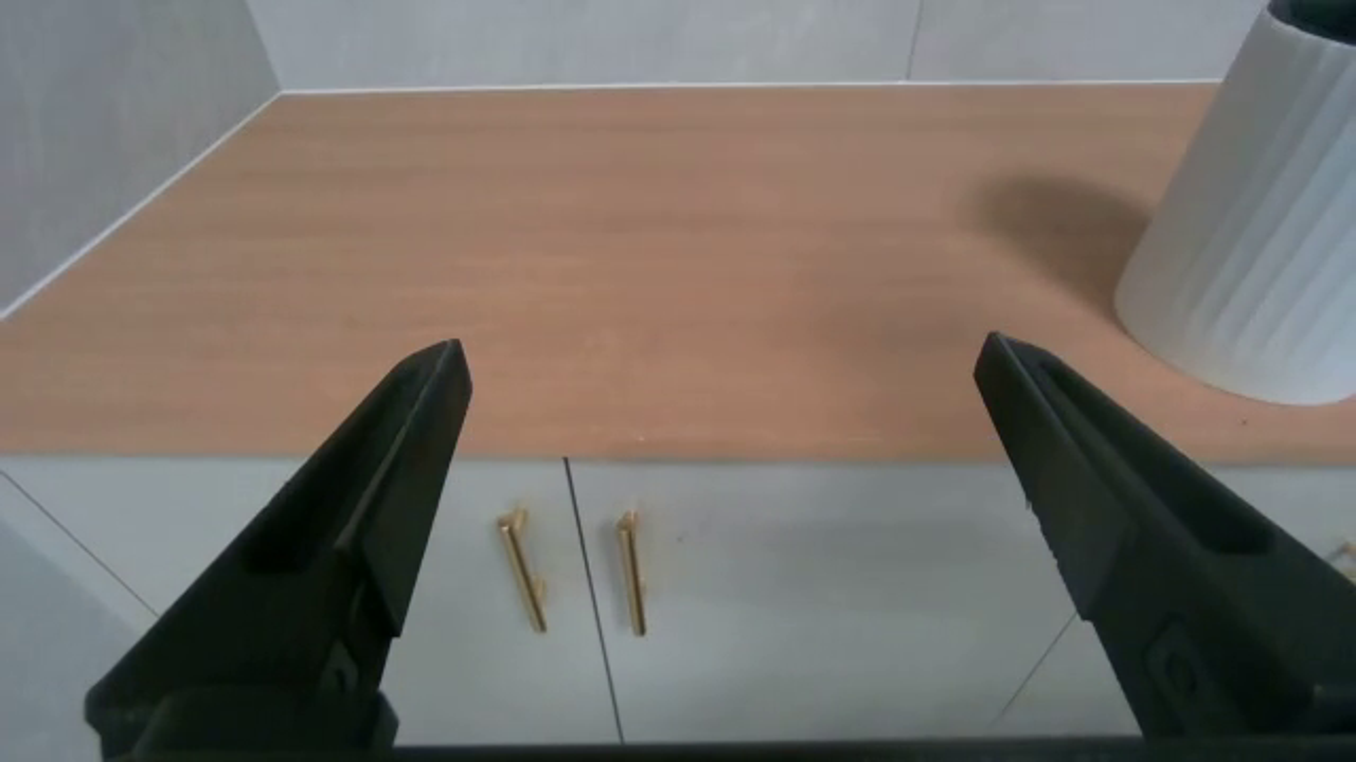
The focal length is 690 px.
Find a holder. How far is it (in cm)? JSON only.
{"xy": [1261, 212], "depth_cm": 36.4}
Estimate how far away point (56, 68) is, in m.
0.589
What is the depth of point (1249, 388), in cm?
41.2
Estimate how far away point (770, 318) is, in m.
0.490
